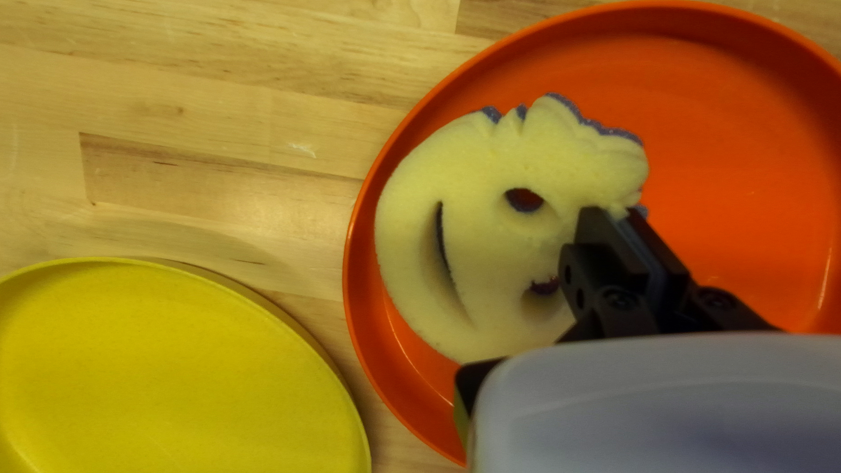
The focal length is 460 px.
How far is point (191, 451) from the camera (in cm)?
29.6
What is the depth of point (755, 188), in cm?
21.5
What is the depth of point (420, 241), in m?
0.17
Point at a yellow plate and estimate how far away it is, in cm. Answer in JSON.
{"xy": [157, 368], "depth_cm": 27.4}
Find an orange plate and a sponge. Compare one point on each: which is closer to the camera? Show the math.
Orange plate: pixel (744, 157), depth ≈ 21.1 cm
Sponge: pixel (473, 228), depth ≈ 16.1 cm
Depths: 16.1 < 21.1
Closer: sponge
